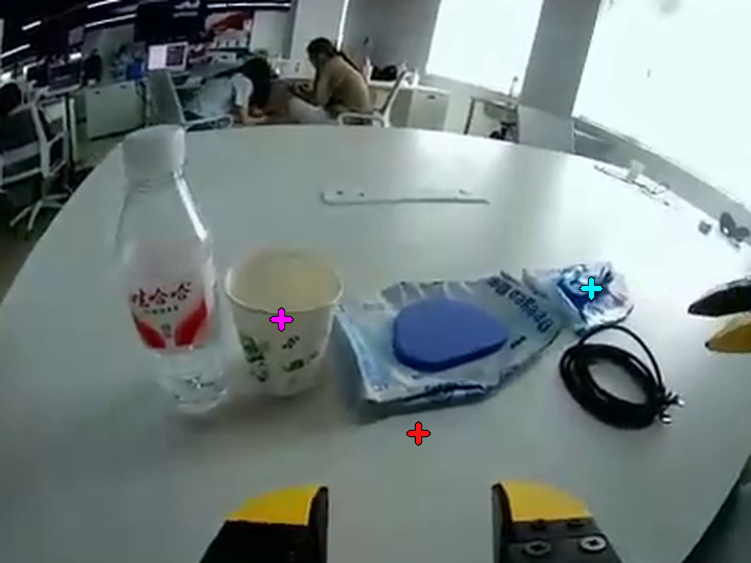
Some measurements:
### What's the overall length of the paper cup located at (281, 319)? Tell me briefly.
Around 95 millimetres long.

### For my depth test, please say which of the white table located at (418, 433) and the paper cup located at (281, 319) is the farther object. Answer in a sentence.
The more distant is the white table.

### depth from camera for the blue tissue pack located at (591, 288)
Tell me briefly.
About 417 millimetres.

